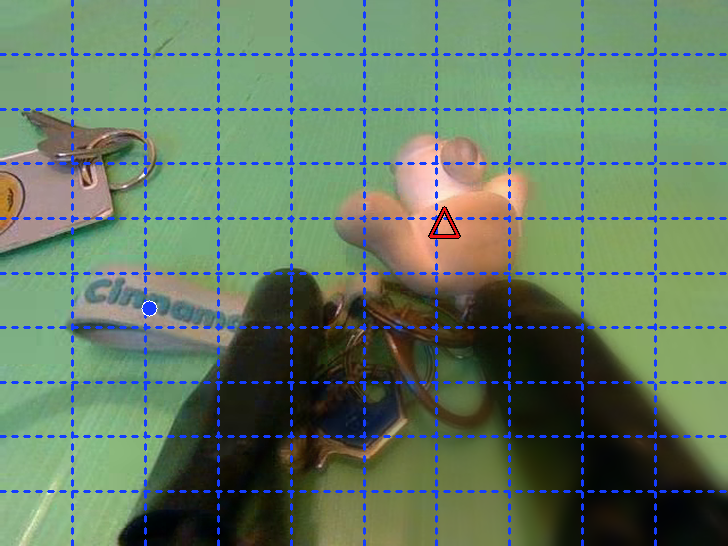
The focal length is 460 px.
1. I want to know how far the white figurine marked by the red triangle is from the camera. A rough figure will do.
9 centimetres.
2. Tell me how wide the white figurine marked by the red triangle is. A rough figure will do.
3 centimetres.
